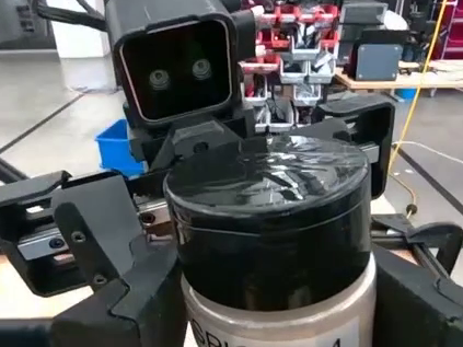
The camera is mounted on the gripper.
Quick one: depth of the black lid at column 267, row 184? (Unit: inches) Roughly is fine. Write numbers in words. Three inches
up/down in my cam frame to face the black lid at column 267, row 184 Up
